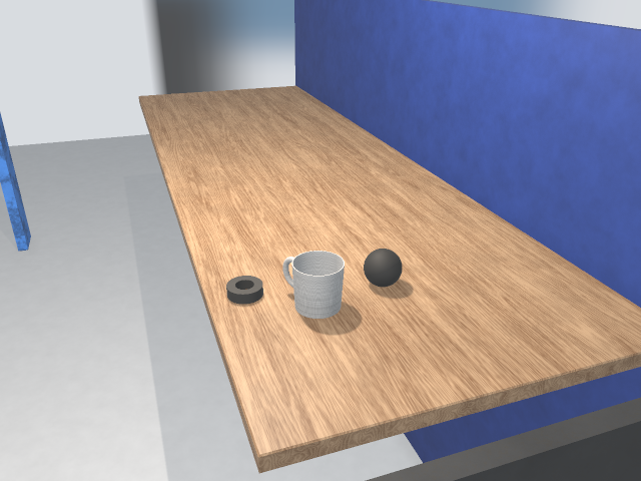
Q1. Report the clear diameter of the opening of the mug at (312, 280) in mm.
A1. 81 mm.

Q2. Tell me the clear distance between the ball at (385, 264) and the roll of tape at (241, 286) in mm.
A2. 175 mm.

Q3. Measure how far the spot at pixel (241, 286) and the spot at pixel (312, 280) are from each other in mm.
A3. 165 mm.

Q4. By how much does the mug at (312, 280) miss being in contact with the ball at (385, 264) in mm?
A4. 59 mm.

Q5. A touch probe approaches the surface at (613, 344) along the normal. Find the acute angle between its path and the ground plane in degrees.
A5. 90°.

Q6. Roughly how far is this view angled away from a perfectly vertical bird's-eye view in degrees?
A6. 63°.

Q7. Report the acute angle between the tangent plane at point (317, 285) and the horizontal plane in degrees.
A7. 87°.

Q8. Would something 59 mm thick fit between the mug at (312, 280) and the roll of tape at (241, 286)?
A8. No.

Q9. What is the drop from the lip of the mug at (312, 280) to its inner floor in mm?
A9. 78 mm.

